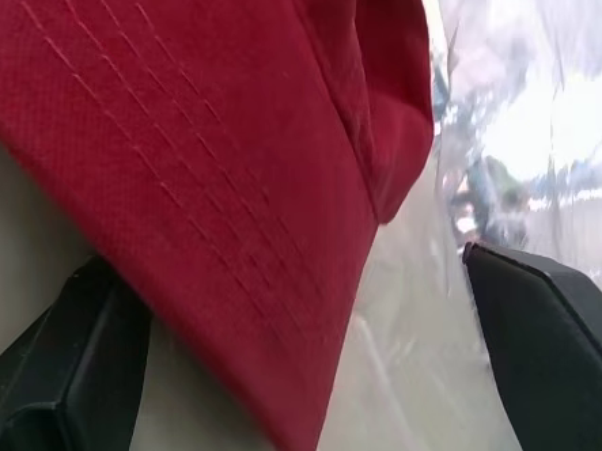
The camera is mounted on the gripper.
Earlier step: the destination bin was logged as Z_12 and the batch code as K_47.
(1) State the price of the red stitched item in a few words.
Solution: Can't tell from the photo.
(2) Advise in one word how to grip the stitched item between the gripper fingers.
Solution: Gently
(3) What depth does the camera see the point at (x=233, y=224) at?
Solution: 3.4 inches
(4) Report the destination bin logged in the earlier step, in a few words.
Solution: Bin Z_12
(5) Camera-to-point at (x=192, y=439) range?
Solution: 4.0 inches
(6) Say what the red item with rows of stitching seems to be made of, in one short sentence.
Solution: It seems to be made of woven fabric.
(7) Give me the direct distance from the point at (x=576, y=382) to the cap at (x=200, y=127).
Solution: 2.5 inches
